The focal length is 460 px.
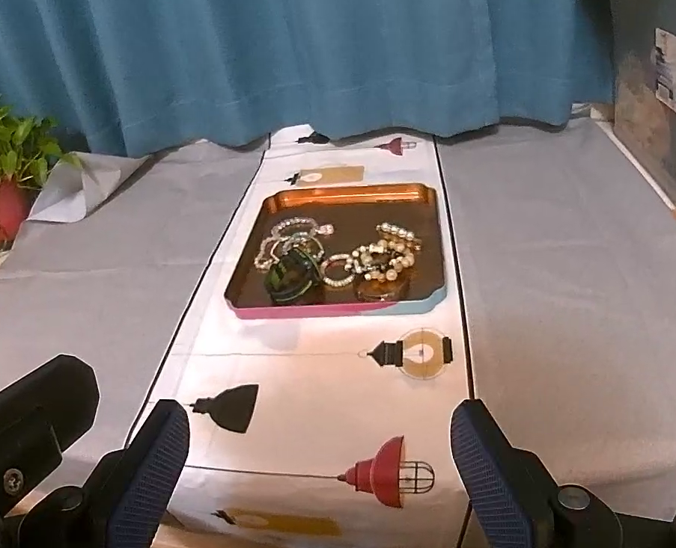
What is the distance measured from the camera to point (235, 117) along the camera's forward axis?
81.7 centimetres

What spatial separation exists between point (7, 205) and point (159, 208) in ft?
1.088

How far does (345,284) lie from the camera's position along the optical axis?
0.528m

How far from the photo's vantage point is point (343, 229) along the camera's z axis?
0.618 m

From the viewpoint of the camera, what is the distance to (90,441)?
400 millimetres

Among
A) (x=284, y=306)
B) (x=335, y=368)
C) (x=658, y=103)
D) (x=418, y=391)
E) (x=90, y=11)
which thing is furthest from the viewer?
(x=90, y=11)

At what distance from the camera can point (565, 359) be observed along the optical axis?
39.6cm

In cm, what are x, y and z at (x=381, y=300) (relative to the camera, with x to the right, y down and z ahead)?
(4.7, 2.8, 49.3)

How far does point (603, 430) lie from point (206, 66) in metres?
0.826

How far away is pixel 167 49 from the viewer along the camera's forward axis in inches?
30.85

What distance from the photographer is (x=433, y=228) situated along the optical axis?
1.942ft

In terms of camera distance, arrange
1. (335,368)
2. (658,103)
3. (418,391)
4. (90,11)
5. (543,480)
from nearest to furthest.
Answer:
(543,480) → (418,391) → (335,368) → (658,103) → (90,11)

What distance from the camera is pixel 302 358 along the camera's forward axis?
0.454 m

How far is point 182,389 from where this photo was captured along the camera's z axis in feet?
1.455

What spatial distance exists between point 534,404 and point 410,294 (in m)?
0.186

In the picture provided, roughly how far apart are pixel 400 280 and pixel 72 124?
785 mm

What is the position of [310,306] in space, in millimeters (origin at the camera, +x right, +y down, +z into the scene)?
(-31, 36, 511)

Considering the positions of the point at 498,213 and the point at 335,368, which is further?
the point at 498,213

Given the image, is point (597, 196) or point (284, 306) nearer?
point (284, 306)

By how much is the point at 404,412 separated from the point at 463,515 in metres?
0.109

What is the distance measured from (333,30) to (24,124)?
57.3 cm

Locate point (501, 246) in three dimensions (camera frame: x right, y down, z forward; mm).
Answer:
(200, -34, 540)
